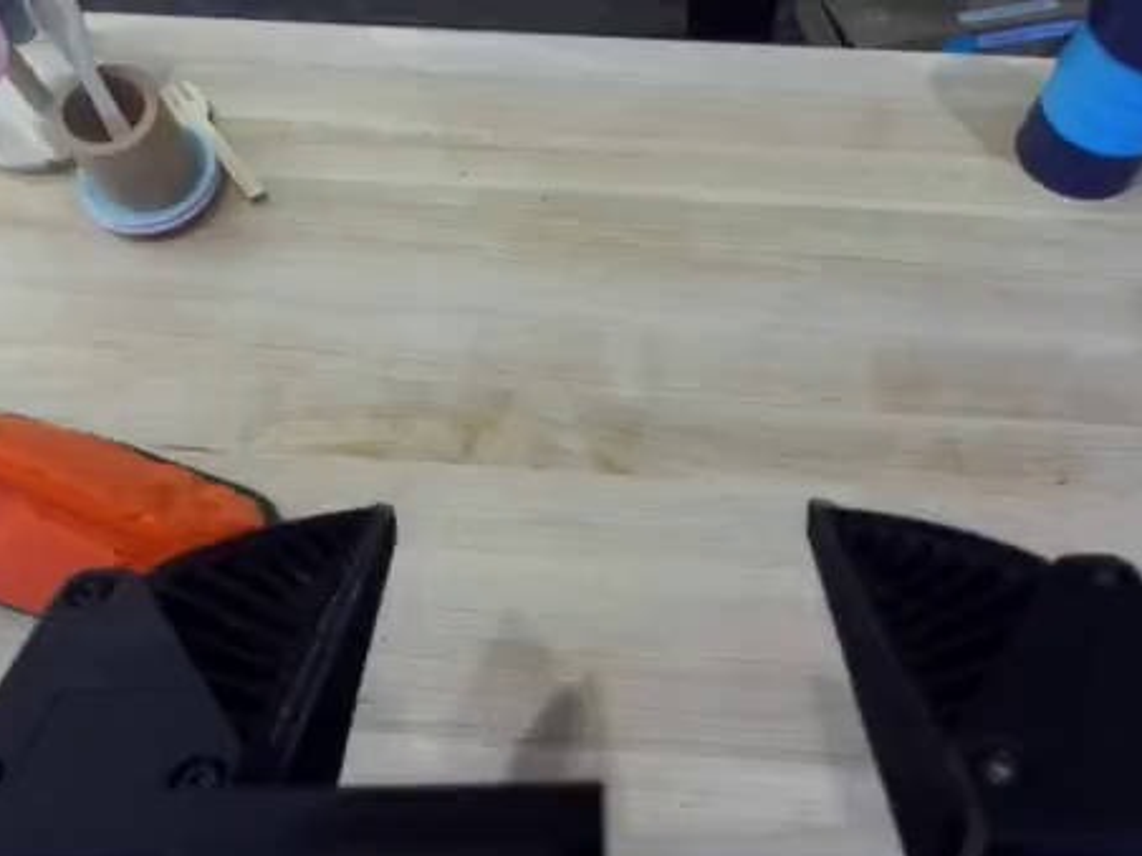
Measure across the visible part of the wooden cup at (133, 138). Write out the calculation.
True span ≈ 5.5 cm
Edge pixels: (85, 169), (172, 114)
Span in the image = √((172 − 85)² + (169 − 114)²) = 103 px
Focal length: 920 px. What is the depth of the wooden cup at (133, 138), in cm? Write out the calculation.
Distance from the camera = focal length × true span / span in the image = 920 × 5.5 / 103 = 49.1 cm
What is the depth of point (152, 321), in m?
0.52
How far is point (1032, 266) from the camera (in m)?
0.54
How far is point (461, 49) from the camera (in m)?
0.61
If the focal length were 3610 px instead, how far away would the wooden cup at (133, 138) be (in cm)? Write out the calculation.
Distance from the camera = focal length × true span / span in the image = 3610 × 5.5 / 103 = 192.8 cm
